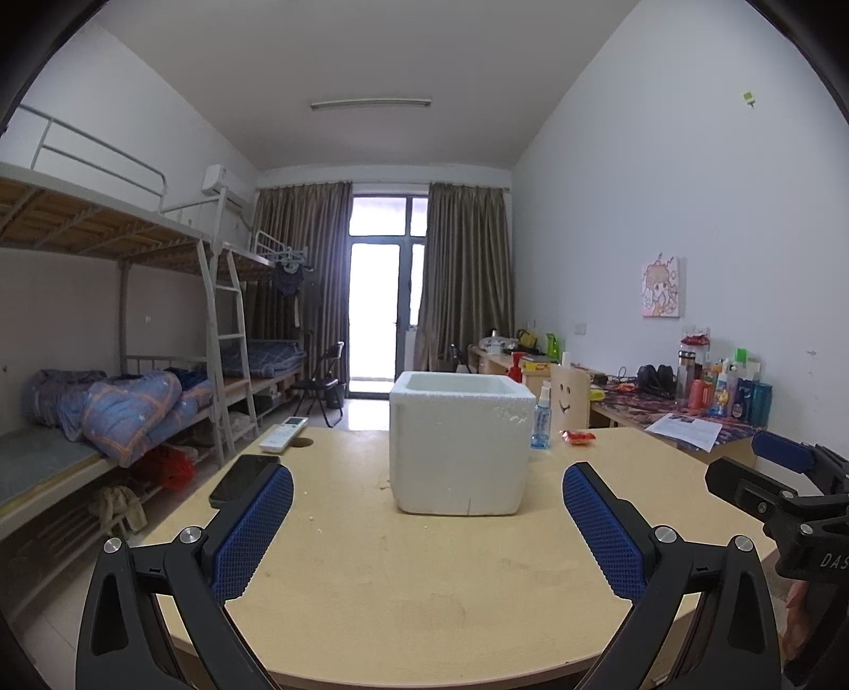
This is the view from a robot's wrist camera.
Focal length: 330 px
1. depth of the remote at (x=281, y=437)
A rough figure will do.
58 cm
2. is the white foam block at (x=458, y=430) over 8 cm wide
(Y/N)
Y
3. Range to the black phone at (x=245, y=468)? A rough figure will do.
44 cm
4. Is the white foam block at (x=458, y=430) nearer the camera than the small spray bottle at (x=540, y=437), or is it the reverse?
The white foam block
